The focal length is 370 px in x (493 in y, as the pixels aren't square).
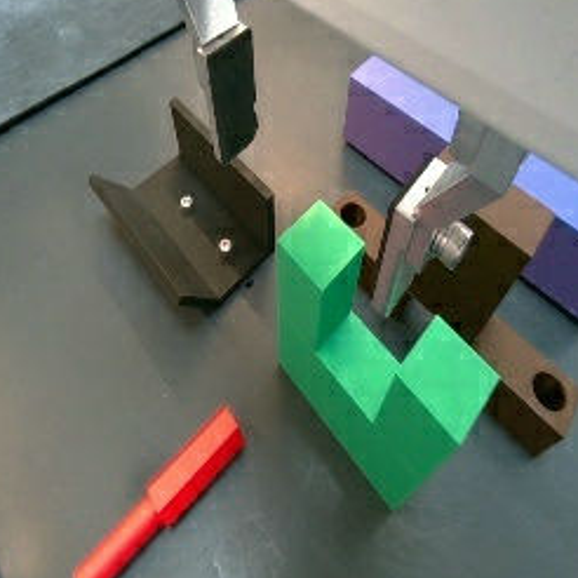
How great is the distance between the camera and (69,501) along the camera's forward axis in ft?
0.709

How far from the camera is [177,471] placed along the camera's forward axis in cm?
20.6

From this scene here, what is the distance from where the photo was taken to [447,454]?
14.3 cm

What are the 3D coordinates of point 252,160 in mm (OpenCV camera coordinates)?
(-34, -90, 342)

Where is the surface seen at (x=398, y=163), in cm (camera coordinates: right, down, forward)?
(9.5, -8.2, 31.8)

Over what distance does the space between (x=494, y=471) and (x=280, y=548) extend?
13.6 centimetres

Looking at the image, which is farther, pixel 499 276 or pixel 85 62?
pixel 85 62

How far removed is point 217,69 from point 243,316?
162 mm

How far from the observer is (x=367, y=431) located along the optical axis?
0.192 meters

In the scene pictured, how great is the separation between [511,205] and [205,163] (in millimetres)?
219

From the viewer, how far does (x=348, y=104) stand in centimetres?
32.7

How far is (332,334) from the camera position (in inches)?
8.02

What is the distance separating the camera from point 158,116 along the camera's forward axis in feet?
1.210

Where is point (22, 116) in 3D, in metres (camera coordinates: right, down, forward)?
(-0.273, -0.133, 0.367)

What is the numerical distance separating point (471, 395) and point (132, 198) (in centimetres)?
26.9

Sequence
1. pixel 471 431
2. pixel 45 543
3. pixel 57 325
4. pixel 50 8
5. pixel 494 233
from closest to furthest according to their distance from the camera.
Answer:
pixel 494 233 → pixel 45 543 → pixel 471 431 → pixel 57 325 → pixel 50 8

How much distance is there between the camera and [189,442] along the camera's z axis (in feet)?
0.706

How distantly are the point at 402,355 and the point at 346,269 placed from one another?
0.368 feet

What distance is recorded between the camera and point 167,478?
204mm

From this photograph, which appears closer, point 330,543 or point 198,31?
point 198,31

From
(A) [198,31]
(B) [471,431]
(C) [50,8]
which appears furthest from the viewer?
(C) [50,8]

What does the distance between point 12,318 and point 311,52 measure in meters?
0.354

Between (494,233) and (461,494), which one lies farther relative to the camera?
(461,494)
